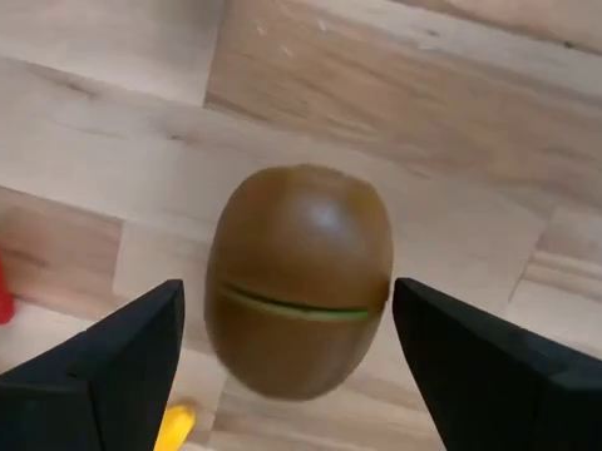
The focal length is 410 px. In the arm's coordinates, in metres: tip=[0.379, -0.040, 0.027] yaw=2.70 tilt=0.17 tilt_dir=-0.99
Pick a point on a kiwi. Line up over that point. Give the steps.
Kiwi: at (300, 278)
Spot straight below the gripper: (294, 294)
Offset right in the picture ≈ 0.002 m
Offset up in the picture ≈ 0.008 m
Picture right, in the arm's axes = (cos(yaw), sin(yaw)) = (cos(2.70), sin(2.70)) = (-0.904, 0.427)
Picture up, in the arm's axes = (-sin(yaw), cos(yaw)) = (-0.427, -0.904)
Move = offset right × picture right + offset up × picture up = 0.002 × (-0.904, 0.427) + 0.008 × (-0.427, -0.904) = (-0.005, -0.006) m
New position = tip + move = (0.379, -0.040) + (-0.005, -0.006) = (0.374, -0.046) m
Distance to move = √((-0.005)² + (-0.006)²) = 0.008 m
Lined up before moving (within 0.02 m)? 0.008 < 0.02, so yes
